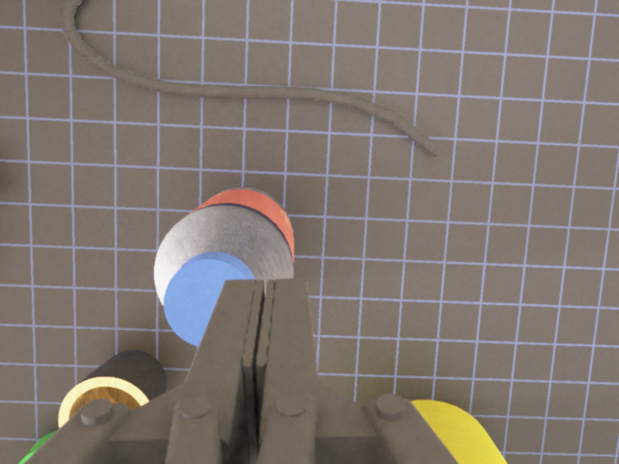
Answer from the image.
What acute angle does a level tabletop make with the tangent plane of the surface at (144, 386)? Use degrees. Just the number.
87
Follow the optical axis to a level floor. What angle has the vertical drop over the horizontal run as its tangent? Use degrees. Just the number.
81
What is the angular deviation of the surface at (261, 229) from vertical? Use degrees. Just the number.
29
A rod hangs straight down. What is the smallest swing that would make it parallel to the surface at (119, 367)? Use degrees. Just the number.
5
